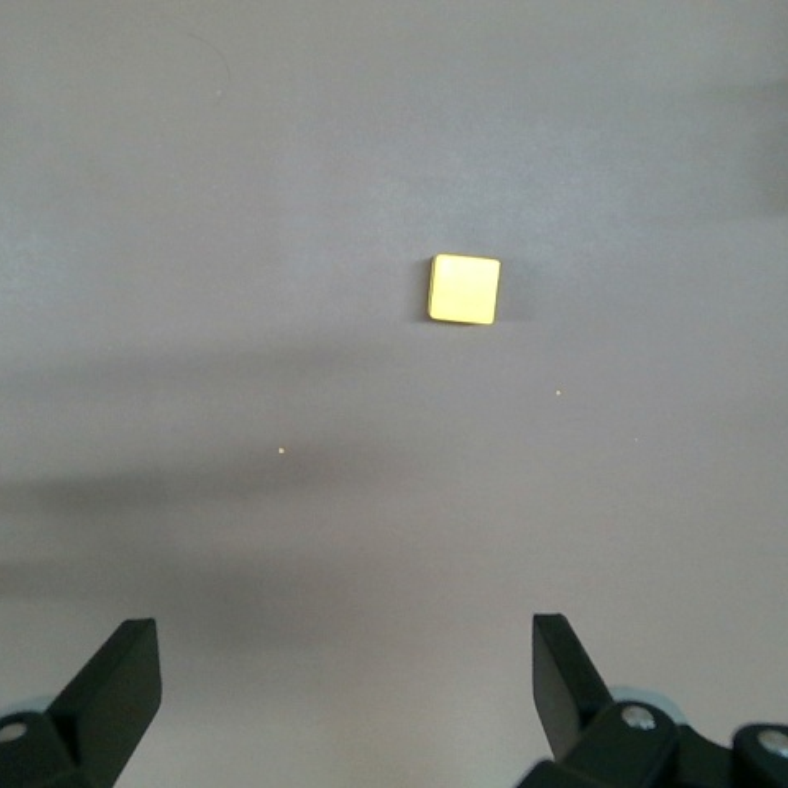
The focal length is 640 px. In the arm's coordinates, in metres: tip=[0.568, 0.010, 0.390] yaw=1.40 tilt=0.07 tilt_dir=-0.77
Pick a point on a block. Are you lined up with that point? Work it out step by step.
Block: at (462, 294)
Going straight down, the gripper lands at: (388, 387)
Offset right in the image ≈ 0.059 m
Offset up in the image ≈ 0.079 m
Image right, in the arm's axes = (cos(yaw), sin(yaw)) = (cos(1.40), sin(1.40)) = (0.170, 0.985)
Image up, in the arm's axes = (-sin(yaw), cos(yaw)) = (-0.985, 0.170)
Move = offset right * image right + offset up * image up = 0.059 * (0.170, 0.985) + 0.079 * (-0.985, 0.170) = (-0.068, 0.072) m
Target = tip + move = (0.568, 0.010) + (-0.068, 0.072) = (0.500, 0.082) m
Length of the move = sqrt((-0.068)^2 + 0.072^2) = 0.099 m
Lined up (within 0.02 m)? 0.099 >= 0.02, so no
